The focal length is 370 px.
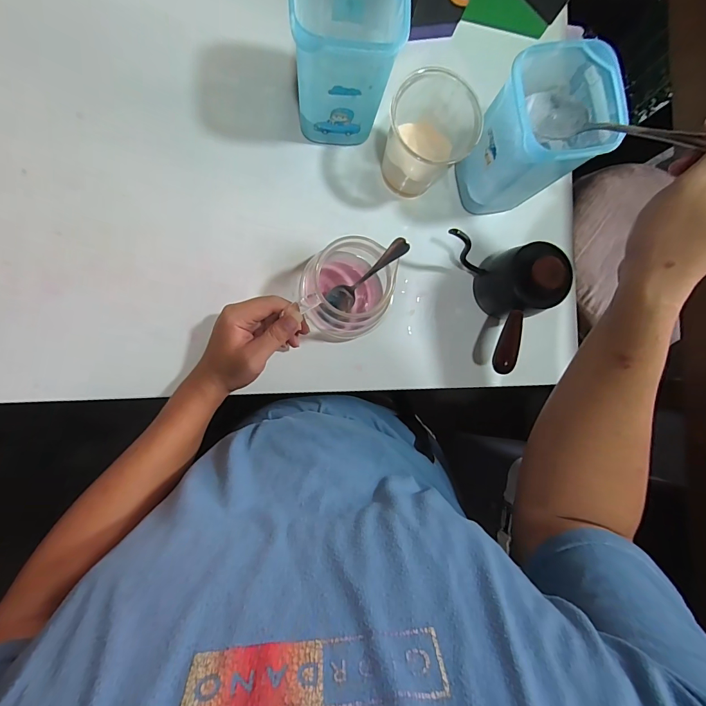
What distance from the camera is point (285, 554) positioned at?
0.209 m

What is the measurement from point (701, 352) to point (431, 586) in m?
0.384

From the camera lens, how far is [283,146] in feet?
1.459

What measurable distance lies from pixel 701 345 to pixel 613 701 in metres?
0.364

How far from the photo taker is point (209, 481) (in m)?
0.298

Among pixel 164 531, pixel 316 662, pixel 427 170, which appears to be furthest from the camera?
pixel 427 170

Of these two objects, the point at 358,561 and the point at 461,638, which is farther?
the point at 358,561

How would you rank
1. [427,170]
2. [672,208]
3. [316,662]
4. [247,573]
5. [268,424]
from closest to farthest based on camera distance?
[316,662], [247,573], [672,208], [268,424], [427,170]

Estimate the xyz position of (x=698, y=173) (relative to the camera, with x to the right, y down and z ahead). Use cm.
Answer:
(22.8, -11.9, 24.5)

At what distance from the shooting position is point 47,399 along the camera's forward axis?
39.8 cm

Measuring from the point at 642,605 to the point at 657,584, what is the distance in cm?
3.5

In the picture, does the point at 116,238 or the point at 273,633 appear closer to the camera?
the point at 273,633

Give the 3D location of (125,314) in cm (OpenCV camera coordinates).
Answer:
(-25.9, -4.4, 42.1)

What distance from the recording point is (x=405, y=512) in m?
0.247

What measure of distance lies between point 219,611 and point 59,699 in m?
0.062

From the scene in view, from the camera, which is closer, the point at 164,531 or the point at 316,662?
the point at 316,662

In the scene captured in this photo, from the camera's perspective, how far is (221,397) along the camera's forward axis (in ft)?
1.225

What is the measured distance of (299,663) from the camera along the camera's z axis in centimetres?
15.3

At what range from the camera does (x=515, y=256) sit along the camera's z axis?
38.3 cm

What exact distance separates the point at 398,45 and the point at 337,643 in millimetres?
411

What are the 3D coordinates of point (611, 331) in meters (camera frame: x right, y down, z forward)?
(0.207, -0.017, 0.296)

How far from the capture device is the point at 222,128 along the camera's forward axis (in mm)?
440

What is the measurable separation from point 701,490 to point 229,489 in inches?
18.26
